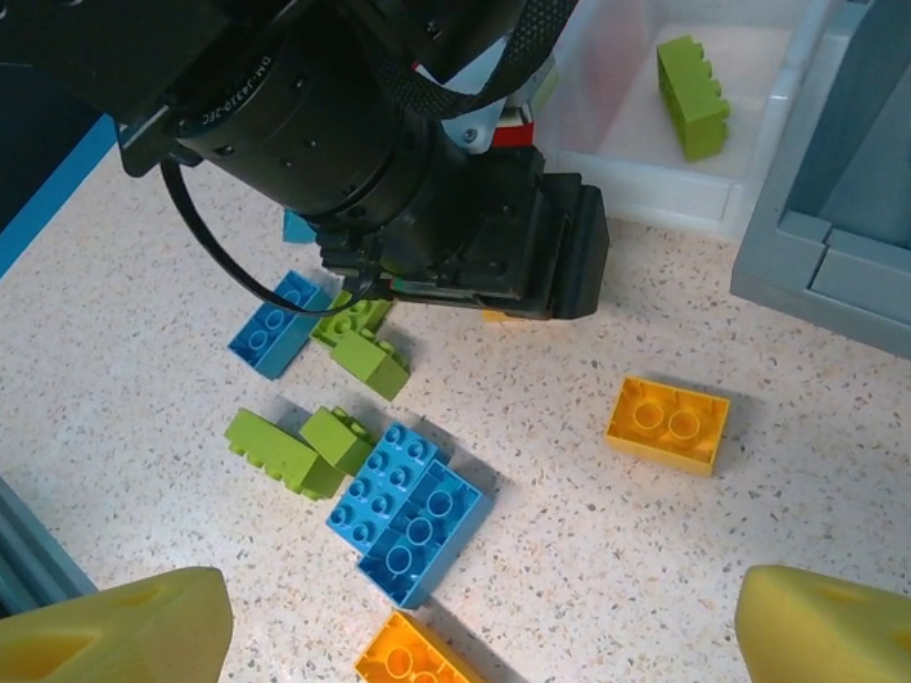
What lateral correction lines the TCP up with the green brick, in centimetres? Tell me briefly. 11.6 cm to the right or so.
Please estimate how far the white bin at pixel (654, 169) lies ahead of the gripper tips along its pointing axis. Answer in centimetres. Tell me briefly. 24.1 cm from the fingertips.
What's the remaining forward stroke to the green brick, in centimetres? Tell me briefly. 28.8 cm more.
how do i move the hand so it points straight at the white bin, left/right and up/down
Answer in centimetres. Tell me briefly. 8.7 cm to the right and 3.2 cm up, roughly.
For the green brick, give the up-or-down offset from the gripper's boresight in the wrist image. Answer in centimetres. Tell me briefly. Just 6.6 cm up.
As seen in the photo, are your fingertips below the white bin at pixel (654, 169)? Yes.
